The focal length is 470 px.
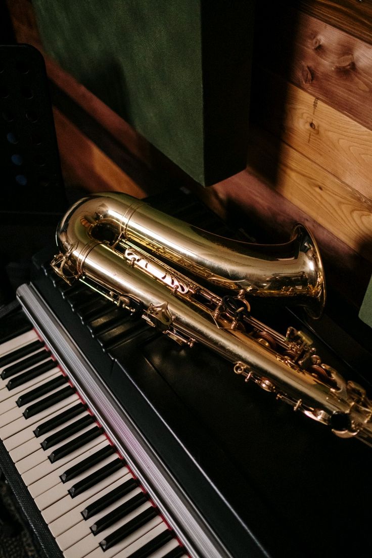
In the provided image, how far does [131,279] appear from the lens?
1.16m

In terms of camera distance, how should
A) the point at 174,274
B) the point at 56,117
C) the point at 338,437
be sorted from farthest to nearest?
the point at 56,117 > the point at 174,274 > the point at 338,437

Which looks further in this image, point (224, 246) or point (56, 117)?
point (56, 117)

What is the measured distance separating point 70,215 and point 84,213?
0.04 m

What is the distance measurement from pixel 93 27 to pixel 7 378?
98 cm

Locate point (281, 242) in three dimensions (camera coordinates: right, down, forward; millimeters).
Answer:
(276, -104, 1356)

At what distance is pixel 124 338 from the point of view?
3.75 feet

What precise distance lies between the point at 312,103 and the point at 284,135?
0.43 feet

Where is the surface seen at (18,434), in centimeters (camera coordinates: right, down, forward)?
(-42, 39, 119)

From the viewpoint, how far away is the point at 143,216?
121 cm

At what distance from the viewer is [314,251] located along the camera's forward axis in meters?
1.03

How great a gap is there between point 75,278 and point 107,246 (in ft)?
0.42

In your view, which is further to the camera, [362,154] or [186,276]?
[186,276]

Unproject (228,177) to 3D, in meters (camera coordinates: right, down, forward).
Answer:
(0.11, -0.27, 1.23)

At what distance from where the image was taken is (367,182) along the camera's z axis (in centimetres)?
101

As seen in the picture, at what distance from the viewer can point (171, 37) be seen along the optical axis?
3.29 ft

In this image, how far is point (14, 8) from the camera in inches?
80.0

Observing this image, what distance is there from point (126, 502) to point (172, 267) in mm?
557

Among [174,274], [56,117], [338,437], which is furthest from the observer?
[56,117]

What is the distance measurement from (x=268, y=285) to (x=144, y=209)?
1.27 ft

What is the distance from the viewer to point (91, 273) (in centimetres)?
122

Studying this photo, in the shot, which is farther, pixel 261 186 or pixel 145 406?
pixel 261 186

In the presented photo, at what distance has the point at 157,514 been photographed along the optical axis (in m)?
1.04
